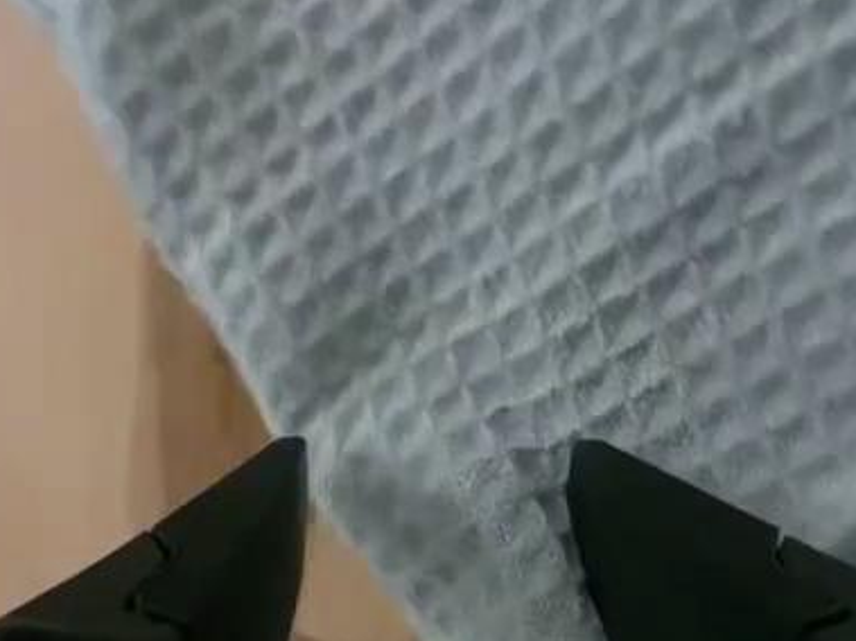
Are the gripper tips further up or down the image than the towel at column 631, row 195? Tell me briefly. The gripper tips are further down in the image.
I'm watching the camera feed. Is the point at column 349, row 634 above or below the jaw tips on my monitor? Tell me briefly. In the picture, the point at column 349, row 634 is below the jaw tips.
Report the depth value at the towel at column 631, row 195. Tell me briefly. About 10.8 cm.
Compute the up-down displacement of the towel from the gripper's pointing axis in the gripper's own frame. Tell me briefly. Looks like 4.1 cm up.
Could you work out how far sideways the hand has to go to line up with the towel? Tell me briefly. I'd say 2.8 cm to the right.
